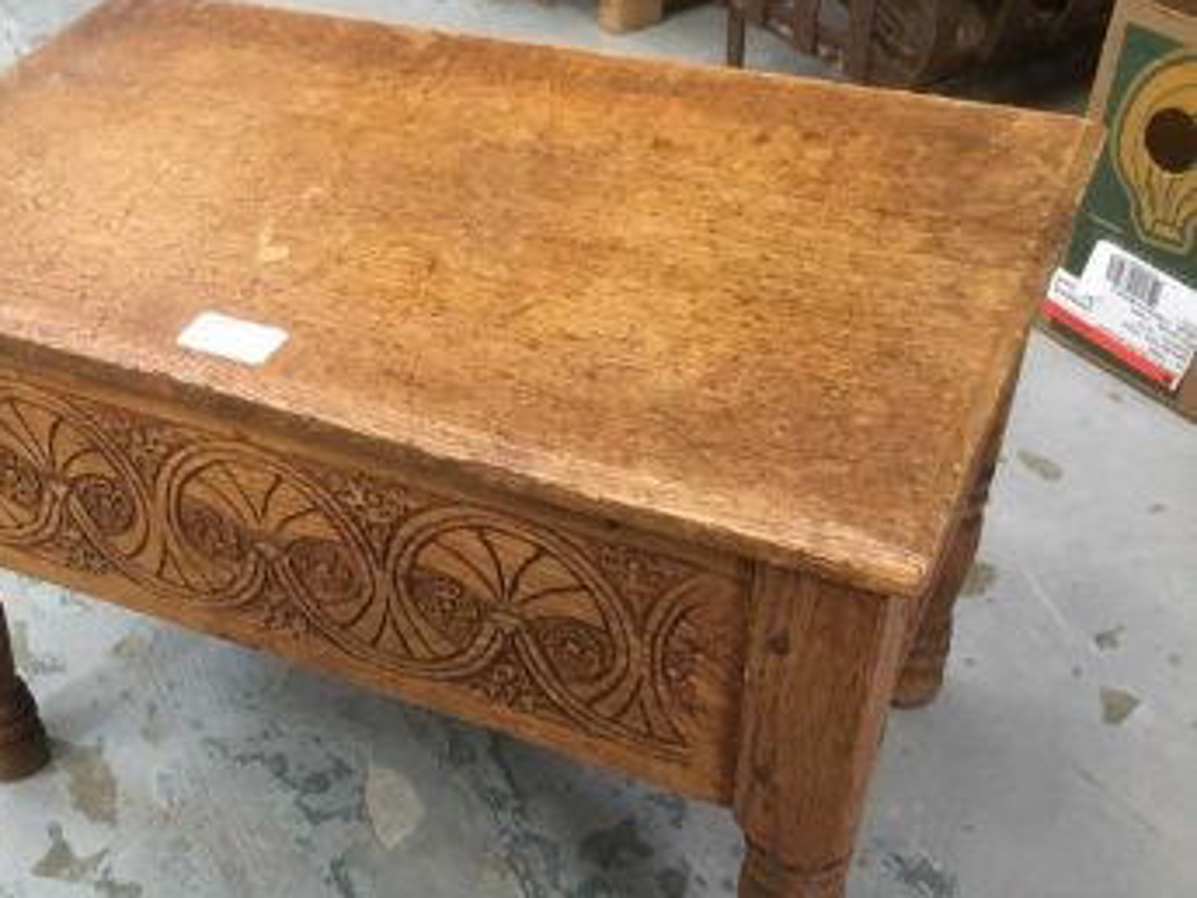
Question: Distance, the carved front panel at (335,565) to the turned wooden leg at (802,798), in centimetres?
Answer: 25.6

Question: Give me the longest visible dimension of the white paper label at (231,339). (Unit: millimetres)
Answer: 50

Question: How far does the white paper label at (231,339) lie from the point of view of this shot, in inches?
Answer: 40.6

